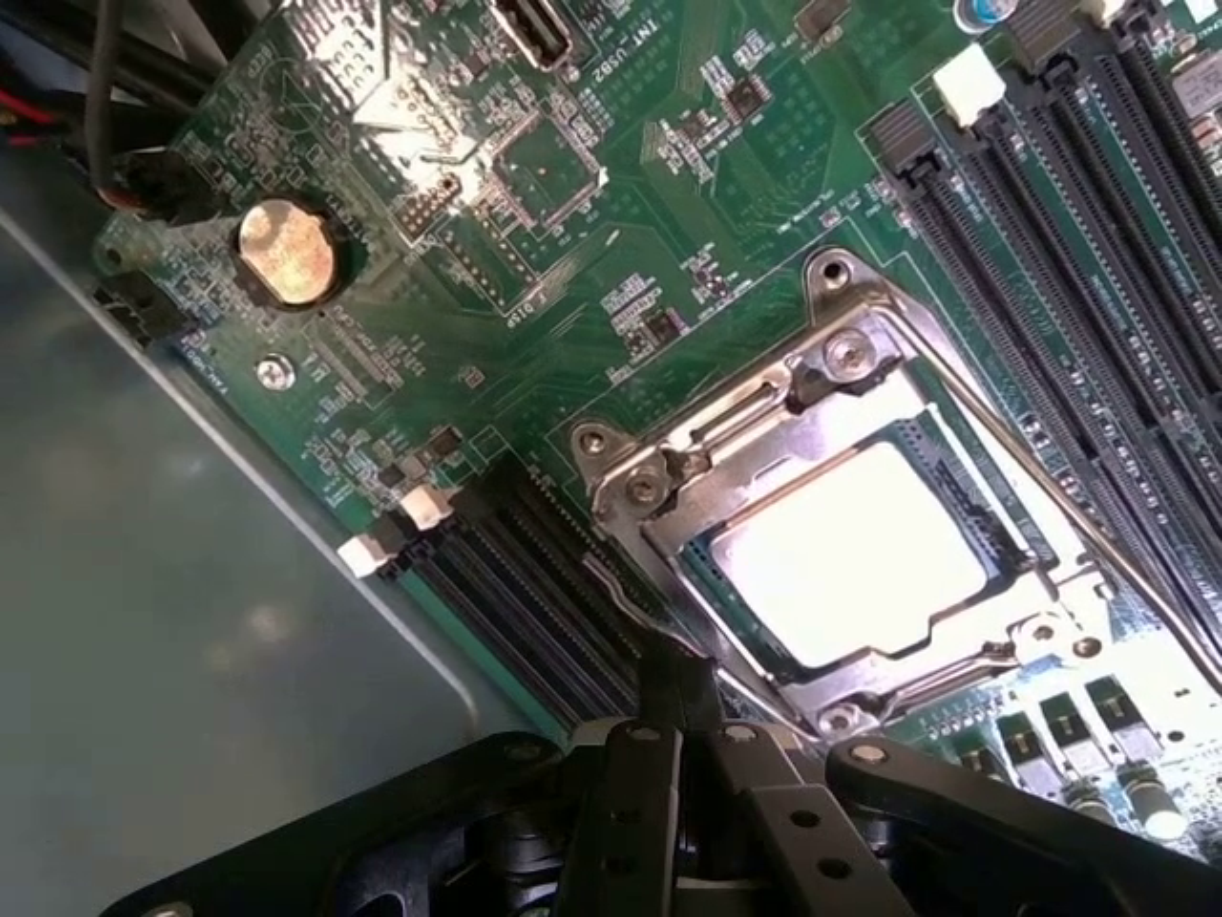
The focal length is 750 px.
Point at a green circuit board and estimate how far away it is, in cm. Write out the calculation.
Pixel: (583, 237)
Opposite edges: (161, 287), (894, 198)
Apparent size = √((894 − 161)² + (287 − 198)²) = 738 px
Real size ≈ 14.5 cm
Distance = focal length × real size / apparent size = 750 × 14.5 / 738 = 14.7 cm
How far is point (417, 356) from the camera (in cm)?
15.2
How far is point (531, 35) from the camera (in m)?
0.113
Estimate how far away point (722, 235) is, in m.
0.132
